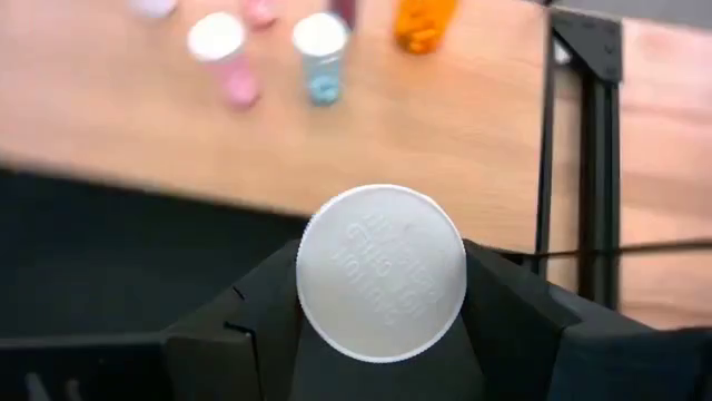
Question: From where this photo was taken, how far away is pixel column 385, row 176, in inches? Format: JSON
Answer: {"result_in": 9.5}

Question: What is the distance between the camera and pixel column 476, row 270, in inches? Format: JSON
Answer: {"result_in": 3.5}

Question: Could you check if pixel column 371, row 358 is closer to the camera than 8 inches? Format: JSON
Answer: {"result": true}

